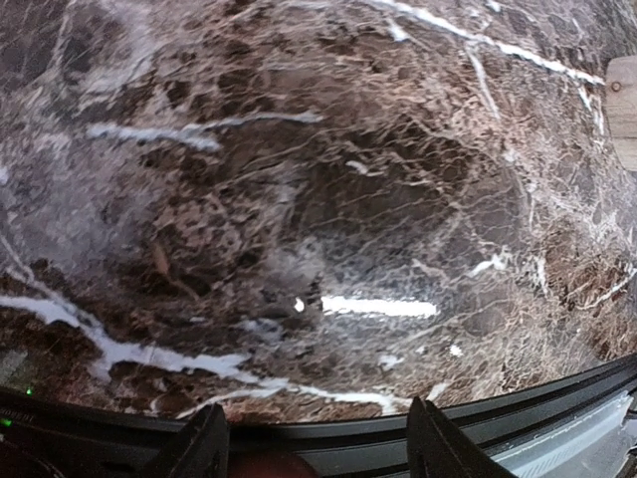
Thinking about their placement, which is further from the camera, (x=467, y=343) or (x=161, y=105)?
(x=467, y=343)

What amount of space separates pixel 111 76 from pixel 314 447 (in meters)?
0.178

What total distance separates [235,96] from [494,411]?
0.229 m

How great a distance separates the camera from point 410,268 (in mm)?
140

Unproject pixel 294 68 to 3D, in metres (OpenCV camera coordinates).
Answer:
(-0.006, -0.062, 0.112)

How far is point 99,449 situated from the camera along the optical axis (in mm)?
108

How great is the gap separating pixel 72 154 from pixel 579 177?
0.871 ft

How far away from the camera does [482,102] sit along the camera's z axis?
13.7 cm

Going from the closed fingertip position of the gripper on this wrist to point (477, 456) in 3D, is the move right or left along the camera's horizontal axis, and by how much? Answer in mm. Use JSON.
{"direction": "right", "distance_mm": 35}

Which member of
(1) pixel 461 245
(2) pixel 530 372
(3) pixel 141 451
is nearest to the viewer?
(3) pixel 141 451

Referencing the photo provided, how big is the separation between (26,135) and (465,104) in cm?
17.8

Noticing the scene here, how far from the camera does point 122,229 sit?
0.105 metres

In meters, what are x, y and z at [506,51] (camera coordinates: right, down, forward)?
(0.101, -0.097, 0.137)

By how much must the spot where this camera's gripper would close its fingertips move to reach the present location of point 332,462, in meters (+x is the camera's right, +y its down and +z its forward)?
(0.009, 0.058, 0.055)

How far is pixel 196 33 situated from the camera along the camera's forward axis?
0.327 feet

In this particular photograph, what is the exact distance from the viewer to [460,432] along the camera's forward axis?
2.74 inches

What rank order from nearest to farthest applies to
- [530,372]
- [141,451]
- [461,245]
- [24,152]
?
[24,152] → [141,451] → [461,245] → [530,372]

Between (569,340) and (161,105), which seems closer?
(161,105)

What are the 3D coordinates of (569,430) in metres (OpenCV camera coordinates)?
(0.260, 0.190, 0.235)

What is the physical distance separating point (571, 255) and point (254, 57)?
21.6cm

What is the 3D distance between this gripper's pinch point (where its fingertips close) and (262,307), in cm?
4.7

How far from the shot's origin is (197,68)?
0.103m

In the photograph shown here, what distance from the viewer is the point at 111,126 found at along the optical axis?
0.321ft

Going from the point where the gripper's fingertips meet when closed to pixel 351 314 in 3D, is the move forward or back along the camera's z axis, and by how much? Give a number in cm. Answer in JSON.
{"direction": "forward", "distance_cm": 4.3}

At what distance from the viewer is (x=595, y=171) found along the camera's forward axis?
17.5 centimetres

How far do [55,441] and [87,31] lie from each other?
0.537 ft
